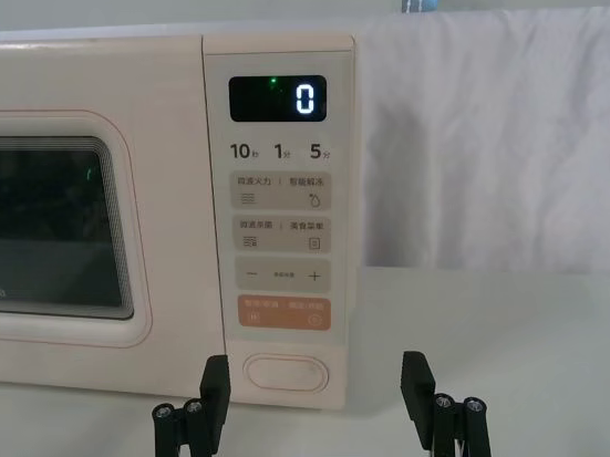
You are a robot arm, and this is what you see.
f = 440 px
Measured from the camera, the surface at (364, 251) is 25.7 inches away.
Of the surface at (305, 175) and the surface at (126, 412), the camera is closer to the surface at (305, 175).
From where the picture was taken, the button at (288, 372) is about 11.7 inches away.
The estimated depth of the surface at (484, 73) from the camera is 21.9 inches.
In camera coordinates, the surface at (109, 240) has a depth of 11.1 inches.
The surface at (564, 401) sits 13.1 inches from the camera.
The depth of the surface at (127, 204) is 10.6 inches.
